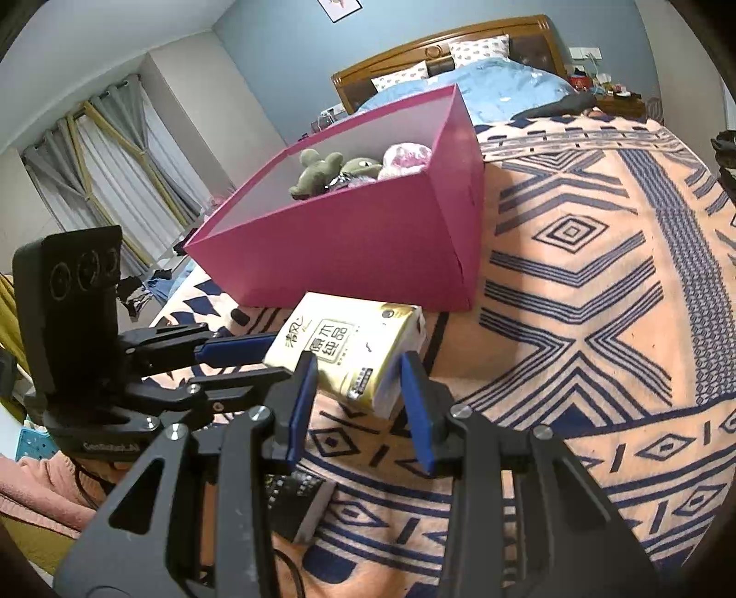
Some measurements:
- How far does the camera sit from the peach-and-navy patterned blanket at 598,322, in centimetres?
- 12.4 centimetres
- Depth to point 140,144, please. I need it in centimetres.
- 174.7 centimetres
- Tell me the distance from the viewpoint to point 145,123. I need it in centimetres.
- 174.2 centimetres
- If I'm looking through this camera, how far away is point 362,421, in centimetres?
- 16.5 centimetres
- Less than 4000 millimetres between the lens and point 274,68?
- yes
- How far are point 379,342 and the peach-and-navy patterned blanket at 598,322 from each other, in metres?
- 0.136 metres
